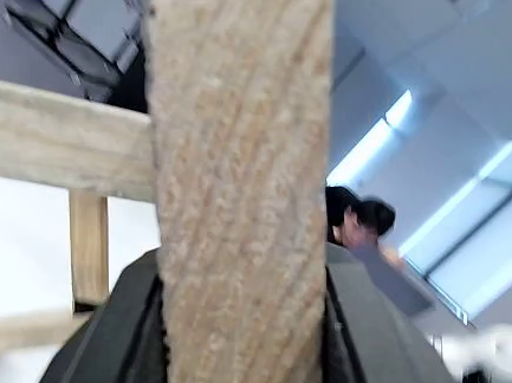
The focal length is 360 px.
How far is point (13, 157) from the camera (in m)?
0.081
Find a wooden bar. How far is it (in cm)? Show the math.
Position in the image: (14, 132)
Edge pixels: (15, 178), (31, 87)
Size in the image = √((31 − 15)² + (178 − 87)²) = 92 px
Physical size ≈ 2.0 cm
Depth = focal length × physical size / size in the image = 360 × 2.0 / 92 = 7.8 cm
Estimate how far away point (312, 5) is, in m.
0.066
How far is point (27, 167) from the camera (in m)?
0.081
